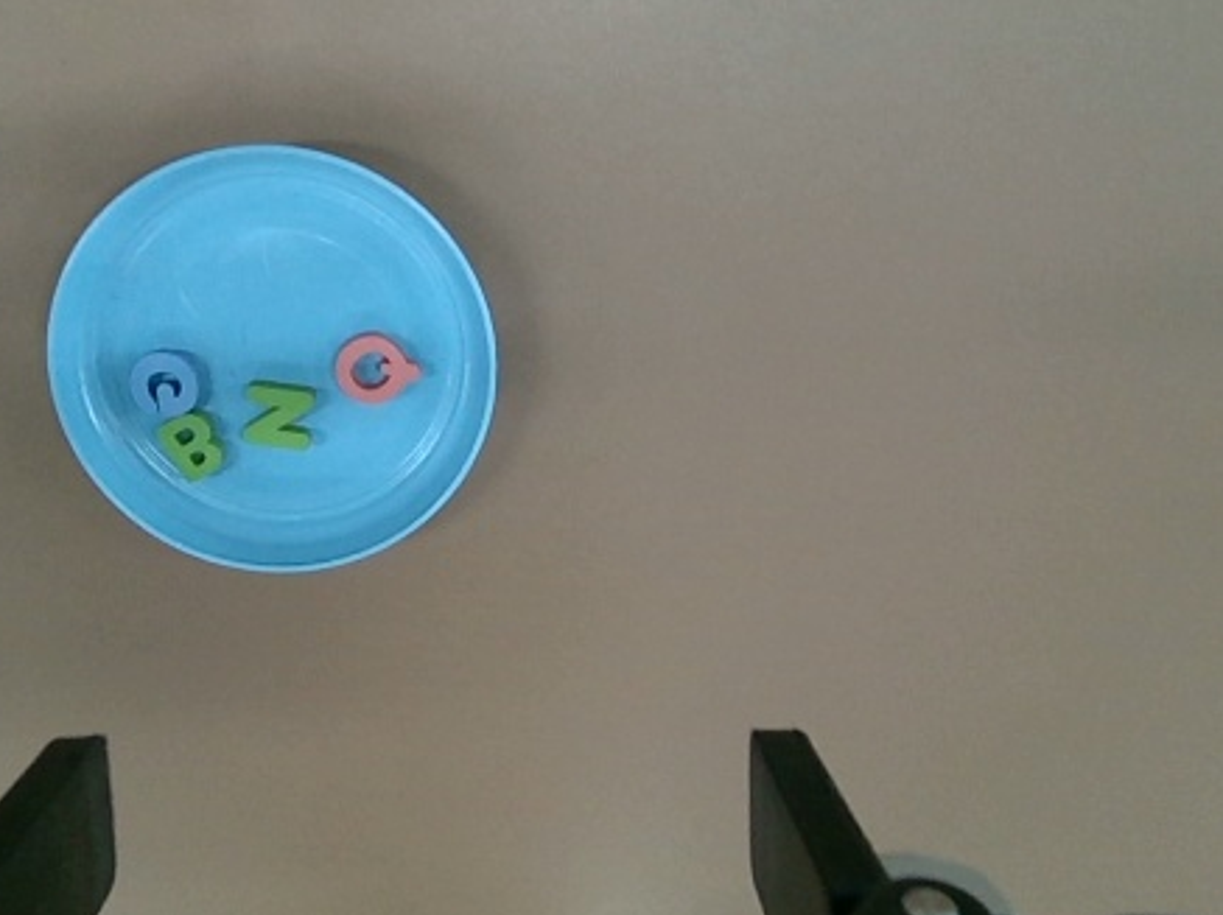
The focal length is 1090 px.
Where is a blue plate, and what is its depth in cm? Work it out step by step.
Location: (236, 267)
Edges: (48, 359), (496, 359)
Size in the image = 496 - 48 = 448 px
Real size ≈ 19.7 cm
Depth = focal length · real size / size in the image = 1090 · 19.7 / 448 = 47.9 cm
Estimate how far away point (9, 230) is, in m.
0.486
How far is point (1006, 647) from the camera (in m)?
0.557
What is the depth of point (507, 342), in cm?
50.5
